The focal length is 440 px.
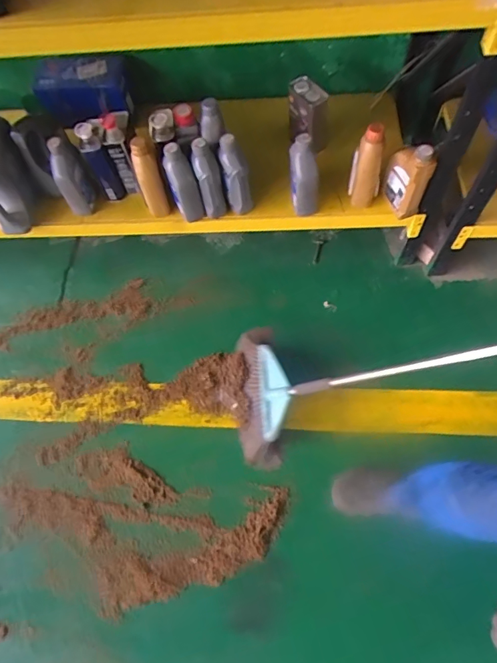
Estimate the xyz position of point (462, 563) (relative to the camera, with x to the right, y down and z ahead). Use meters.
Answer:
(0.502, 0.543, 1.028)

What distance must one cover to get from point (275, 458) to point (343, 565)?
298 mm

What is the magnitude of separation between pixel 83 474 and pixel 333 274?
957 mm

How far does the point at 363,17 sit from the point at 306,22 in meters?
0.095

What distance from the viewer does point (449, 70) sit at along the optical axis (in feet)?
4.085

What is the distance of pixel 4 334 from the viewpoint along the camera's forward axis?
141.2 cm

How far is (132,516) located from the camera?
1.132 m

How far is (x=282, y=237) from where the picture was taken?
4.807ft

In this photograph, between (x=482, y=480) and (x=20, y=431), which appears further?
(x=20, y=431)

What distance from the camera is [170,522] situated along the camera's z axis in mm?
1124

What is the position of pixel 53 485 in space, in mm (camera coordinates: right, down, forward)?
(-526, 414, 1180)

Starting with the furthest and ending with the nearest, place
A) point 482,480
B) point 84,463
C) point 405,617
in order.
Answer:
point 84,463
point 405,617
point 482,480

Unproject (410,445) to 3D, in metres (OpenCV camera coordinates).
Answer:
(0.435, 0.306, 1.176)

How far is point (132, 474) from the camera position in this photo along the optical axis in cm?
117.3

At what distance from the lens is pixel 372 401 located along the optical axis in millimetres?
1226

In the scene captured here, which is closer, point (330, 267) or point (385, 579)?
point (385, 579)

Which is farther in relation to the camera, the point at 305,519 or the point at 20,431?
the point at 20,431

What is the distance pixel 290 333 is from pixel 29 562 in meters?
0.912

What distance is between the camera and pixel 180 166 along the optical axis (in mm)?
1087

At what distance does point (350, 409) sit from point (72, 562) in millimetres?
818

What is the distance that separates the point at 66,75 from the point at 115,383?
93.2 cm

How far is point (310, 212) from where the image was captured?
1201 millimetres

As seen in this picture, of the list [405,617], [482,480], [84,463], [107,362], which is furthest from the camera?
[107,362]
